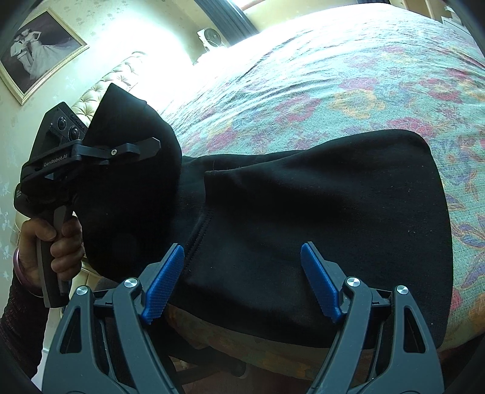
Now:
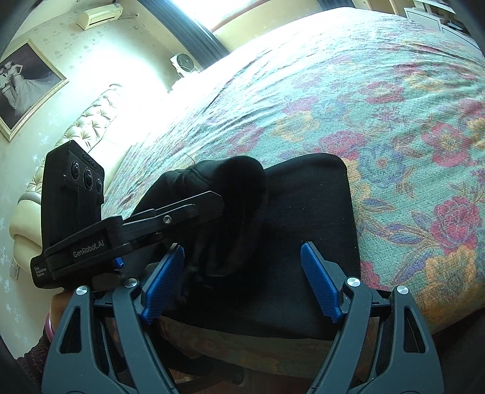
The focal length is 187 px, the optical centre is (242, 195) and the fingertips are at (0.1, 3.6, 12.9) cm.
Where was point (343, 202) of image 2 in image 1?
[435, 189]
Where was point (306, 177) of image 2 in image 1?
[396, 154]
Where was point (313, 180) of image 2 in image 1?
[405, 160]
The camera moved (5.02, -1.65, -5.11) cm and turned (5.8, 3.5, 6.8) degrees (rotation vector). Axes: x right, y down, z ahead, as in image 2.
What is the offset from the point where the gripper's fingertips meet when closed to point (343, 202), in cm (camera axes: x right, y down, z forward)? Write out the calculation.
Same point in image 1: (435, 189)
Lens distortion: too large to triangulate
Depth: about 13.0 cm
Right of the camera: about 7.9 cm
Down from the camera: about 0.5 cm
From the fingertips = (right, down, depth) - fingertips = (7.9, 0.5, 13.0) - (0.1, 3.6, 12.9) = (7.8, -3.1, 0.1) cm
Would the fingertips close on that exact spot? no
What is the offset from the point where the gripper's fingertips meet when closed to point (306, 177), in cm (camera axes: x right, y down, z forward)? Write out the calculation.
Same point in image 1: (396, 154)
Lens distortion: too large to triangulate
Depth: about 15.4 cm
Right of the camera: about 5.5 cm
Down from the camera: about -1.6 cm
From the fingertips = (right, down, depth) - fingertips = (5.5, -1.6, 15.4) - (0.1, 3.6, 12.9) = (5.4, -5.2, 2.5) cm
Would the fingertips close on that exact spot? no
